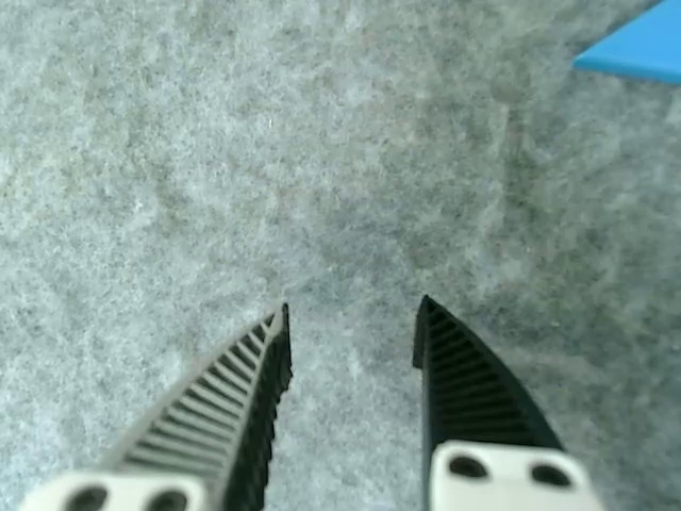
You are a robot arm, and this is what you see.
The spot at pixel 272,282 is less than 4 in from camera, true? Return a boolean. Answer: False
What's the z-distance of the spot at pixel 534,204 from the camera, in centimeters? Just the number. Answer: 12.2
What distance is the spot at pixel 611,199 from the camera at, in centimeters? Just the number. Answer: 11.7
